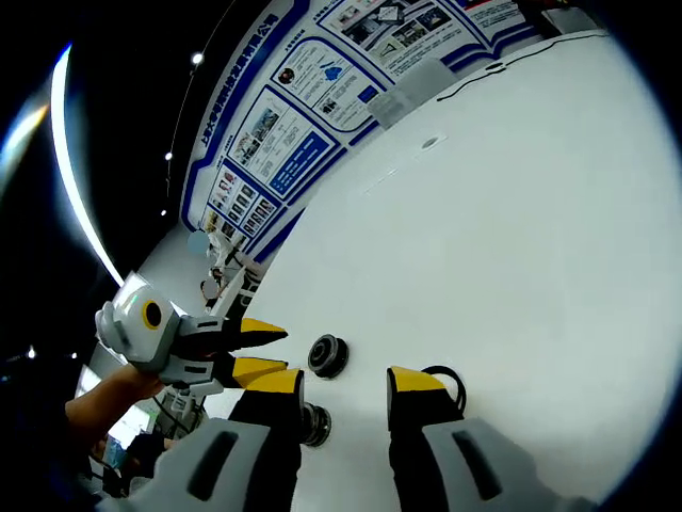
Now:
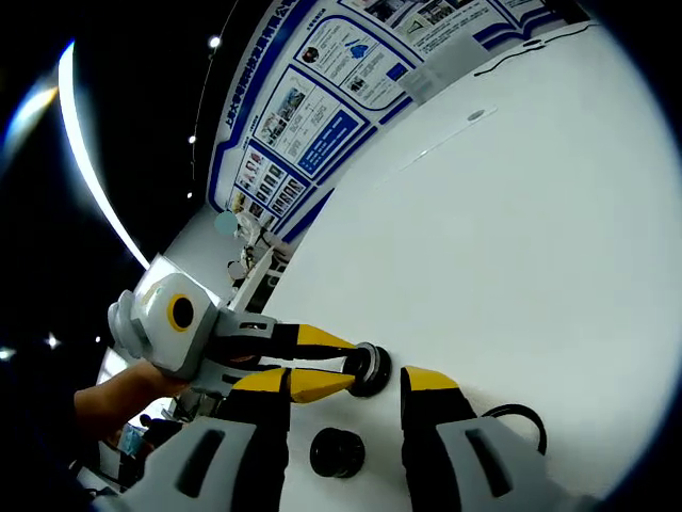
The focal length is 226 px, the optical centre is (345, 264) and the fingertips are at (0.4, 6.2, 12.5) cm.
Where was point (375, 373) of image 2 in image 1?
[333, 358]
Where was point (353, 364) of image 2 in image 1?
[316, 353]
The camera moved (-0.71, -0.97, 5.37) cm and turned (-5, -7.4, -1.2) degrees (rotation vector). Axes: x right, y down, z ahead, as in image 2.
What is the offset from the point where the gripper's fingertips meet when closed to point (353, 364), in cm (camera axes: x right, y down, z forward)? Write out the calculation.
Same point in image 1: (316, 353)
Lens distortion: small
Without the rotation = (316, 353) rotated by (5, 7.4, 1.2) degrees = (344, 330)
Parallax in y = 330 - 364 = -34 px
Pixels from centre = 330 - 264 = 66 px
Depth = (focal length * move down - pixels from centre * move ahead) / parallax = (226 * (-0.97) - 66 * 5.37) / (-34) = (-219.22 - 354.42) / (-34) = -573.64 / (-34) = 16.9 cm
Right of the camera: about 0.6 cm
Down from the camera: about 8.1 cm
Offset = (right, down, depth) - fingertips = (0.6, 8.1, 16.9) - (0.4, 6.2, 12.5) = (0.2, 1.9, 4.4) cm
Between the fingers? no
